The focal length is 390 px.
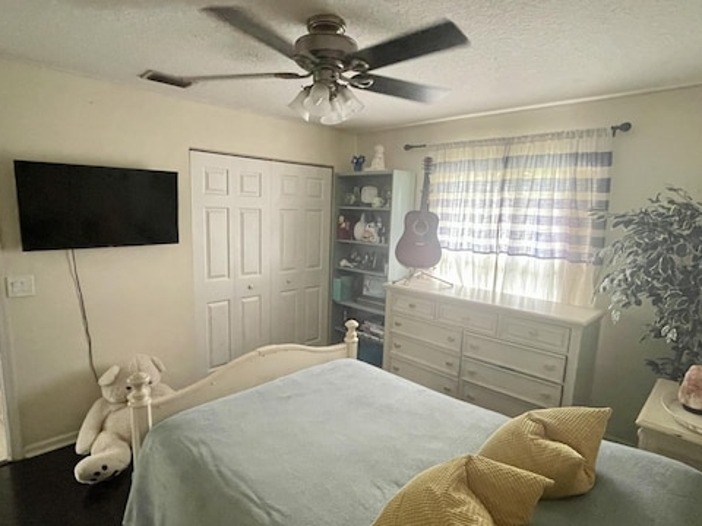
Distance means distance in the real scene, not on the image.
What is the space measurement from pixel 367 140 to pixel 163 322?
2.35 m

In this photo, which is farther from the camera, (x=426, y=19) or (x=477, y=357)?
(x=477, y=357)

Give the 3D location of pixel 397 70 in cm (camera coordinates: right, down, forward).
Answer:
(25, -101, 204)

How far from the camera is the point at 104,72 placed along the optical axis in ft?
7.61

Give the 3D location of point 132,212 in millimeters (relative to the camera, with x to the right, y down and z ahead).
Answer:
(-1405, -327, 2594)

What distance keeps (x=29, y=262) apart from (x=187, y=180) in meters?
1.05

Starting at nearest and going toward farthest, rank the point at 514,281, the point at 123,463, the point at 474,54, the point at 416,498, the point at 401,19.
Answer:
1. the point at 416,498
2. the point at 401,19
3. the point at 474,54
4. the point at 123,463
5. the point at 514,281

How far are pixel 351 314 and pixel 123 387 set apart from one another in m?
2.08

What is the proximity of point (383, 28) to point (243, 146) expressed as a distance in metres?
1.86

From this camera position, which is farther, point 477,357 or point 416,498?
point 477,357

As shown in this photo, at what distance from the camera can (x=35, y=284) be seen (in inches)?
93.5

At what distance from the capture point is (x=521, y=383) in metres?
2.38

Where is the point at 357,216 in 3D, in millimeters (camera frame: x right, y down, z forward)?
(72, -446, 3763)

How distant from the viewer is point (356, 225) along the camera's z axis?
11.9ft

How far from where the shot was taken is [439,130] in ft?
10.4

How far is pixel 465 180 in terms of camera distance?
299cm

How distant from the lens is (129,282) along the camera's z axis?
2718mm

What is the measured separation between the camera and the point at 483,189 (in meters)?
2.91

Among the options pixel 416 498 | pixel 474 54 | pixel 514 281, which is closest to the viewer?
pixel 416 498

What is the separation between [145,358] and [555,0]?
2842 millimetres

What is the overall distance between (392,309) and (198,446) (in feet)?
6.09

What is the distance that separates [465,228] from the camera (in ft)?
9.96

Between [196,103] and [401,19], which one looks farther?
[196,103]
